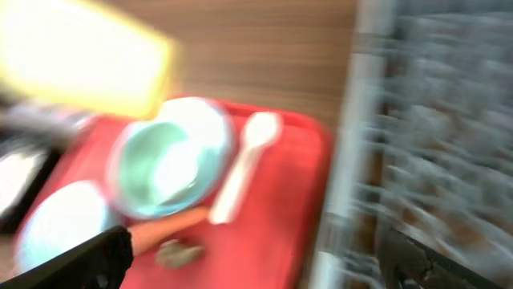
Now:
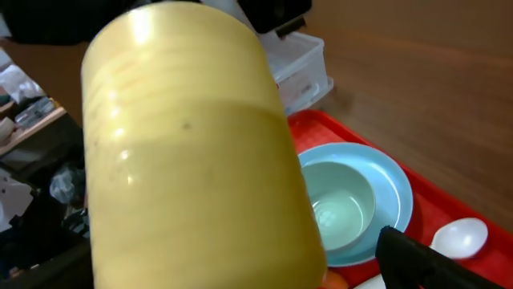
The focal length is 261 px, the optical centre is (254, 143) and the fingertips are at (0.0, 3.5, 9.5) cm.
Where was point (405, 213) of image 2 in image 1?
[223, 135]
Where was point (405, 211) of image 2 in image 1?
[223, 133]
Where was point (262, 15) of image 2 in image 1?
out of view
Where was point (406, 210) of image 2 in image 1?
[223, 133]
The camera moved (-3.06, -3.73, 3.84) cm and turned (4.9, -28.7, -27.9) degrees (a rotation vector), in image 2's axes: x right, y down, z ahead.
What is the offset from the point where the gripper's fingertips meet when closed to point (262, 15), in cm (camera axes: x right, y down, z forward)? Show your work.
Same point in image 1: out of view, so can't triangulate
Depth ≈ 17.1 cm
Right of the camera = (x - centre x) × depth / focal length = (262 - 254) × 17.1 / 261 = 0.5 cm
Down from the camera = (y - centre y) × depth / focal length = (15 - 143) × 17.1 / 261 = -8.4 cm
Offset = (right, down, depth) - fingertips = (0.5, -8.4, 17.1) - (0.0, 3.5, 9.5) = (0.5, -11.9, 7.6) cm
Would closing now pinch that exact spot? no
